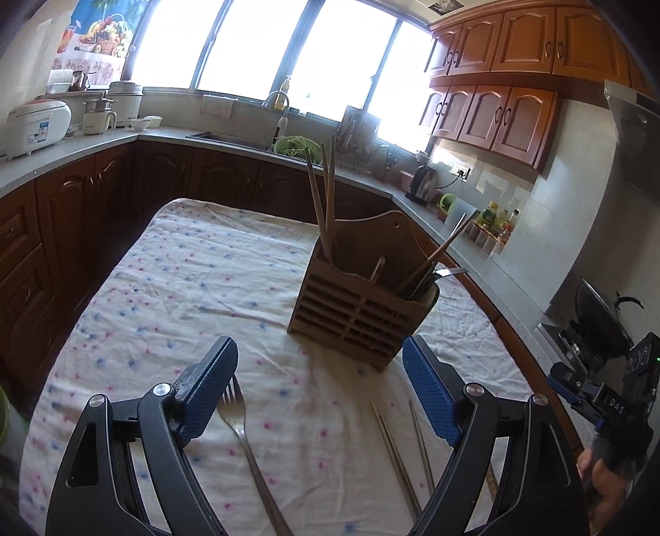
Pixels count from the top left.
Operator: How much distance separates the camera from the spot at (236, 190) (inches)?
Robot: 47.6 inches
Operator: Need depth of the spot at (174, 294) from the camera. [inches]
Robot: 12.1 inches
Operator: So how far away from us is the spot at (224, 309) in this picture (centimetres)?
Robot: 31.9 centimetres
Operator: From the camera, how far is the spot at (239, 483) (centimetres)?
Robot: 15.1 centimetres
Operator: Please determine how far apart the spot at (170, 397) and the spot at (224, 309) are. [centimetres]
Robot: 26.6 centimetres
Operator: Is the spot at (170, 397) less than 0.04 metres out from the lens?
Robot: no
